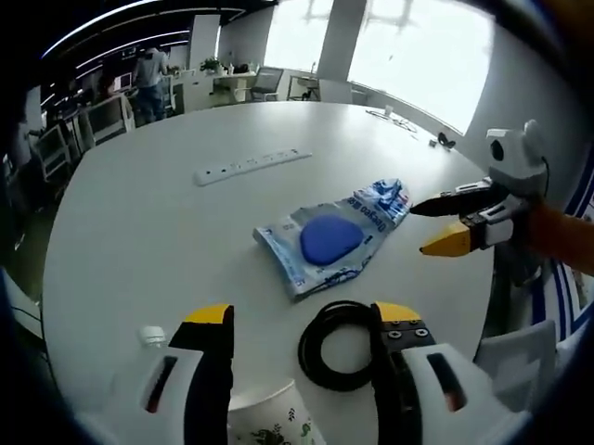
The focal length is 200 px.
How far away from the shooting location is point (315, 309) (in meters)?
0.22

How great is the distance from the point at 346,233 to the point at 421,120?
2.38m

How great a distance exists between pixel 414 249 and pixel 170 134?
763mm

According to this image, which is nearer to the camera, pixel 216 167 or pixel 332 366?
pixel 332 366

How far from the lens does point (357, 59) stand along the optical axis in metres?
2.02

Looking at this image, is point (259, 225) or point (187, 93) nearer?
point (259, 225)

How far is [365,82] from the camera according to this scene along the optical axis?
7.102 ft

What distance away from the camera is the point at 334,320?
20.8cm

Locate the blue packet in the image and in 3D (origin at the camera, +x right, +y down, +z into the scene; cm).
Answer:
(329, 241), at (4.1, 3.1, 28.9)

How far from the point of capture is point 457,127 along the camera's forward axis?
1.53 metres

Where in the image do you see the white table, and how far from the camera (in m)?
(140, 233), 0.241 m

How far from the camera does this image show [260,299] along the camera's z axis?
21.9cm

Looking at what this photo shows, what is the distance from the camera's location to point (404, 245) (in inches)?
12.81

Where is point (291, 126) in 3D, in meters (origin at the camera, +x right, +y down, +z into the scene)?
(-0.039, -0.341, 0.650)

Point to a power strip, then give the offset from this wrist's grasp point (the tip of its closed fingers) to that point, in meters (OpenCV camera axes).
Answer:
[251, 166], offset (-0.113, -0.172, 0.291)

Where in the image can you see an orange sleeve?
(556,237)

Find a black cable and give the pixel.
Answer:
(335, 345)

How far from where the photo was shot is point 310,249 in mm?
271

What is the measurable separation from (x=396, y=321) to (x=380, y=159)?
0.60m

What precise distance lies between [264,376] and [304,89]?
3.30m

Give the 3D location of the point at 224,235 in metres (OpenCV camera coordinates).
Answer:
(-0.117, 0.021, 0.276)

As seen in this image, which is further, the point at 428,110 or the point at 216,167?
the point at 428,110
